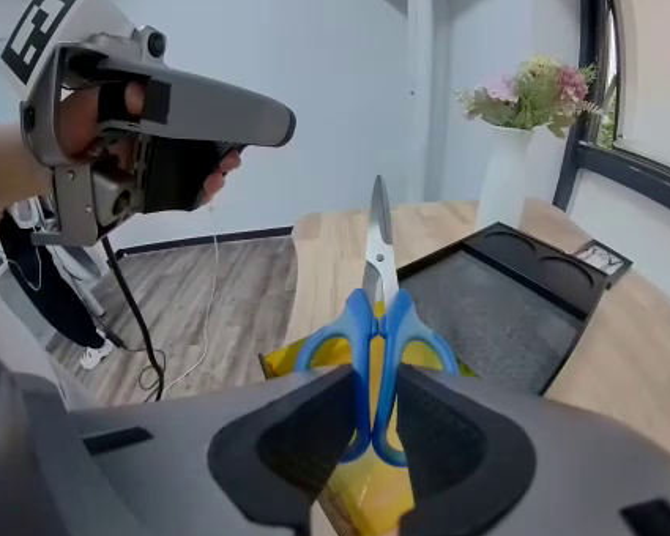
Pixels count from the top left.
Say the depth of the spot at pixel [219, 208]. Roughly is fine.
About 6 feet from the camera.
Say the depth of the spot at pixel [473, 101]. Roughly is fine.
About 1 foot from the camera.
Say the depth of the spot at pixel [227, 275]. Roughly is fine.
About 6 feet from the camera.
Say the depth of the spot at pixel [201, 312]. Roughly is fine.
About 5 feet from the camera.
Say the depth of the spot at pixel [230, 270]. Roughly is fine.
About 6 feet from the camera.
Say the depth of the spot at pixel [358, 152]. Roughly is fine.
About 5 feet from the camera.
